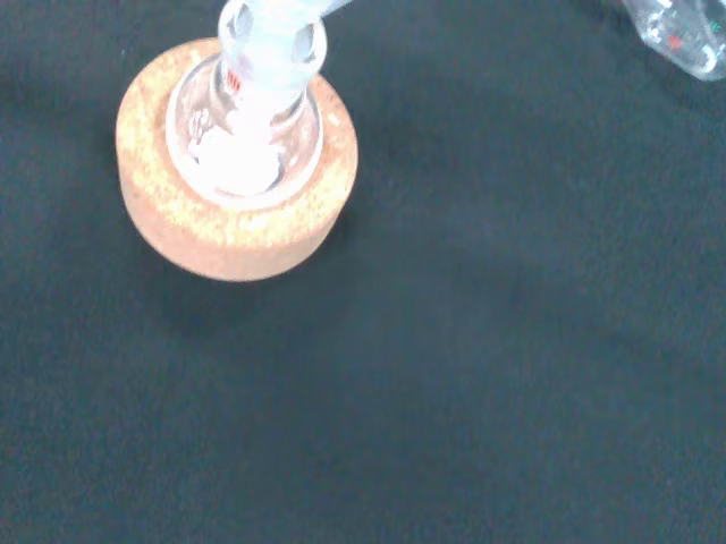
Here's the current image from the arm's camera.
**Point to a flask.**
column 244, row 129

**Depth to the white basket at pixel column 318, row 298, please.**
can't see any white basket

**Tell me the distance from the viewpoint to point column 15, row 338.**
around 216 millimetres

